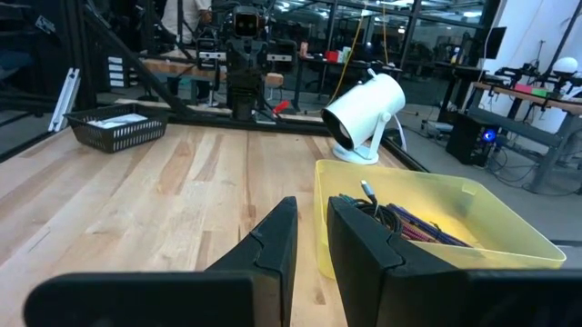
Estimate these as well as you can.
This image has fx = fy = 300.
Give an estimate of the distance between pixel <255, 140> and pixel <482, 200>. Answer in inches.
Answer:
Around 18.1 in, point to point.
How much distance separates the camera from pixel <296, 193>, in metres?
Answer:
Somewhere near 0.482 m.
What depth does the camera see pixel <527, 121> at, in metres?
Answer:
Somewhere near 3.041 m.
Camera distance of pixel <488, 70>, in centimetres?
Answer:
372.5 cm.
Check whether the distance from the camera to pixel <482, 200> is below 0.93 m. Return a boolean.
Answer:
true
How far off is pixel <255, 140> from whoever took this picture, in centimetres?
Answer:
About 69.0 cm.
